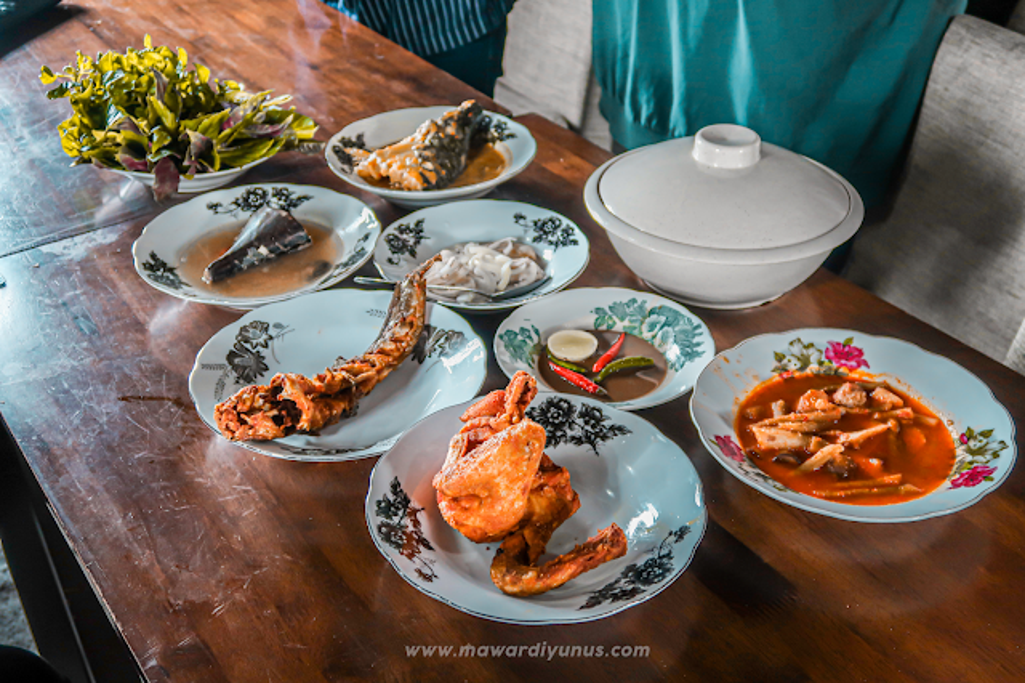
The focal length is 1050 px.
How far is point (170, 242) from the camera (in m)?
1.038
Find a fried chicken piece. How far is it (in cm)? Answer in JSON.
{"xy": [514, 494], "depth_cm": 68.6}
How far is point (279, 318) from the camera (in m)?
0.915
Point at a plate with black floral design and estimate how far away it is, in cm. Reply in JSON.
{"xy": [604, 489], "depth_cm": 74.5}
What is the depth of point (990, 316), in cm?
122.5
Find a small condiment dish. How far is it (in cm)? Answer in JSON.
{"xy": [615, 318], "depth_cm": 92.1}
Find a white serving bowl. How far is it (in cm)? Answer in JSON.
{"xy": [723, 215], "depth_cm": 86.7}
